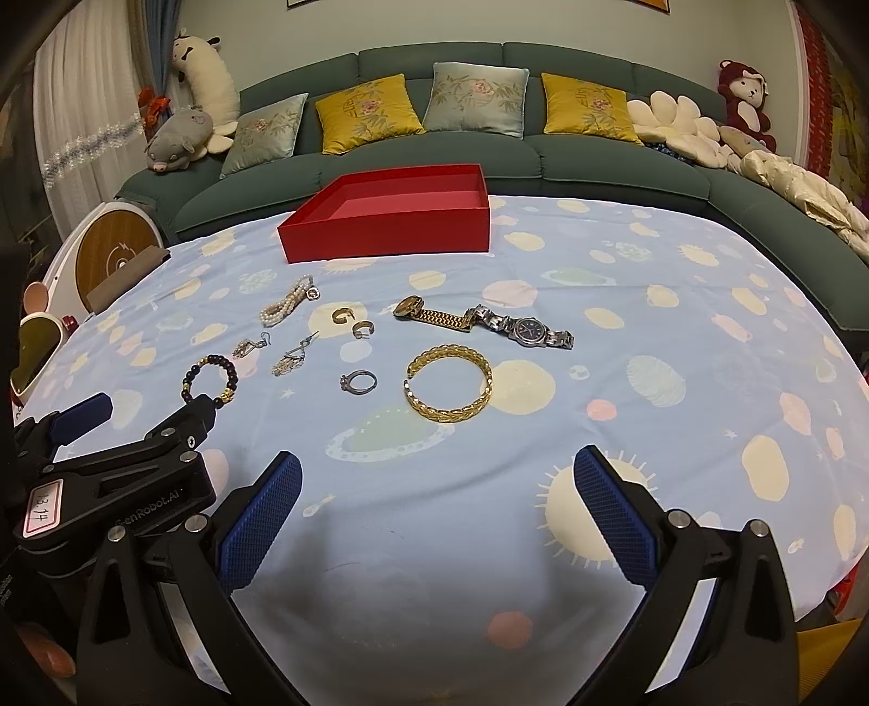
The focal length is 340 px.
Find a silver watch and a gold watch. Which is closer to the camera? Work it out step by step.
Silver watch: at (526, 332), depth ~ 23.7 cm
Gold watch: at (411, 310), depth ~ 26.1 cm
Depths: 23.7 < 26.1
Closer to the camera: silver watch
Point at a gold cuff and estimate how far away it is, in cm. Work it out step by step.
Position in the image: (441, 351)
Edges: (403, 383), (492, 383)
Apparent size = 492 - 403 = 89 px
Actual size ~ 5.7 cm
Distance = focal length * actual size / apparent size = 340 * 5.7 / 89 = 21.8 cm
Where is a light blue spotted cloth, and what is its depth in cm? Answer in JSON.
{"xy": [439, 562], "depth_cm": 13.2}
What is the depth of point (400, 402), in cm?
20.6
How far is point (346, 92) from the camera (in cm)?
111.7
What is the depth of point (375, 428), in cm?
19.3
